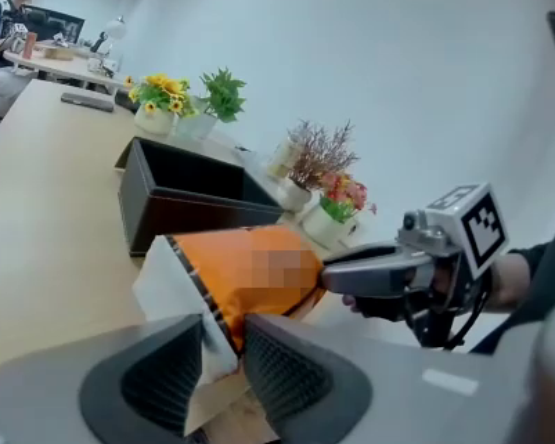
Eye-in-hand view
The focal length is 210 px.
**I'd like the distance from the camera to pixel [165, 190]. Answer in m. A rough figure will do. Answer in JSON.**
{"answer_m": 0.17}

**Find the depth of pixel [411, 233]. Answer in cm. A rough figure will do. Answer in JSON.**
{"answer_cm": 23}

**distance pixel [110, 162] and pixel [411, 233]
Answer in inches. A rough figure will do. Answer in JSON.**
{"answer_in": 18}

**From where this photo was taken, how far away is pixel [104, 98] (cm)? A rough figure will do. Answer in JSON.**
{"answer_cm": 51}

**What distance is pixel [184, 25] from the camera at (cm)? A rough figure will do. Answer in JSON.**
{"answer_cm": 151}

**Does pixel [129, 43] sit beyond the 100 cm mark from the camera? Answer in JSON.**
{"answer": true}

